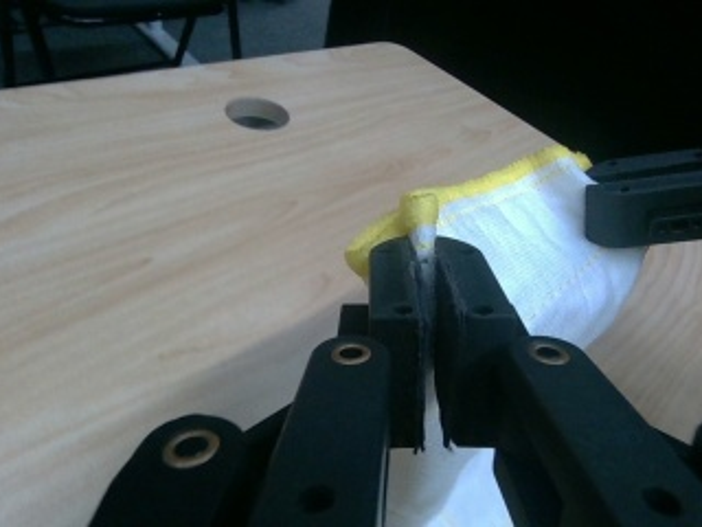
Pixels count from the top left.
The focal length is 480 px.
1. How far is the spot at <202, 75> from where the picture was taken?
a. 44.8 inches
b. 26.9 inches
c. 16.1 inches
c. 16.1 inches
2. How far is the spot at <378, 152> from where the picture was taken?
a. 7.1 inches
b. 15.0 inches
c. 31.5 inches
b. 15.0 inches
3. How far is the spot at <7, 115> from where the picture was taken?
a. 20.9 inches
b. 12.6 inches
b. 12.6 inches
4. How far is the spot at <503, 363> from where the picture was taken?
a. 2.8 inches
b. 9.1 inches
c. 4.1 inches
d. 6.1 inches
a. 2.8 inches
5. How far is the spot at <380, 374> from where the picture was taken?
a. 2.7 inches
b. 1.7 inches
a. 2.7 inches
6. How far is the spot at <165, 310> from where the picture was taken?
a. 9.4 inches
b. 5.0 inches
a. 9.4 inches
